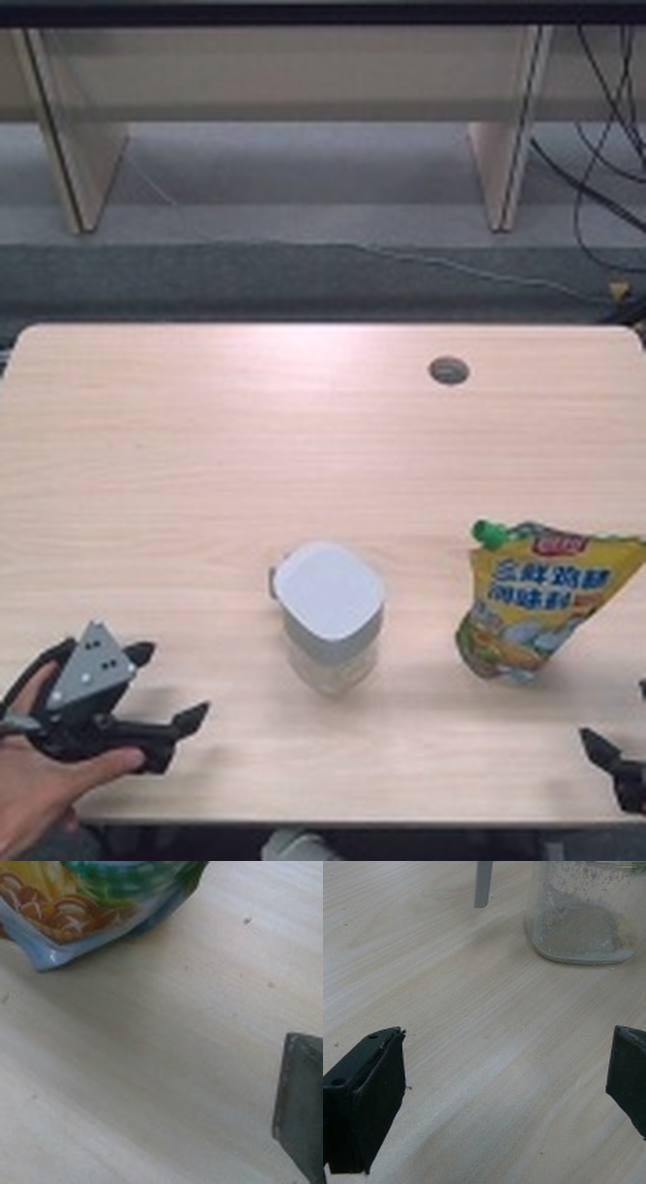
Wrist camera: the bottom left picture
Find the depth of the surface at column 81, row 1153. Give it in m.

0.145

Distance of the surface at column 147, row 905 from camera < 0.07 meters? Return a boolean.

False

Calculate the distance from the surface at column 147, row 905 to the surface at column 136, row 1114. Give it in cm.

6.5

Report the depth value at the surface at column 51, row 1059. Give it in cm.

16.1

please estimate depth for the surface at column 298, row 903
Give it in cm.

22.0

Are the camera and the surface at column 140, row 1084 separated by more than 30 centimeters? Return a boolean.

False

